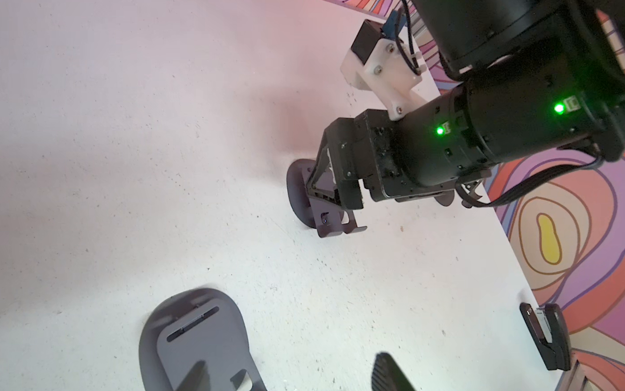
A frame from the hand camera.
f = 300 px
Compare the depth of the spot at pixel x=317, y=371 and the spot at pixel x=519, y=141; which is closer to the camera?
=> the spot at pixel x=519, y=141
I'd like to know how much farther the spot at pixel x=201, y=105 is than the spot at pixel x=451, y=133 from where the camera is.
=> about 8.4 cm
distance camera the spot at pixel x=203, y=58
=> about 32.4 cm
